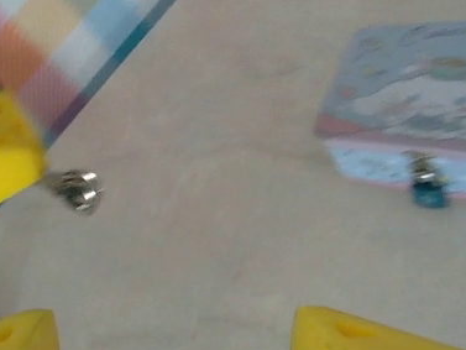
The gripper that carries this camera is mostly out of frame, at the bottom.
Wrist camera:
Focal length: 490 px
Q1. Is the closest approach of the TCP's axis to the key at pixel (76,188) within 3 centimeters?
A1. Nope.

Q2. Given the gripper's current pointing direction, how far ahead of the fingertips is the key at pixel (76,188) in cm? Tell me briefly.
A2. 9.3 centimeters.

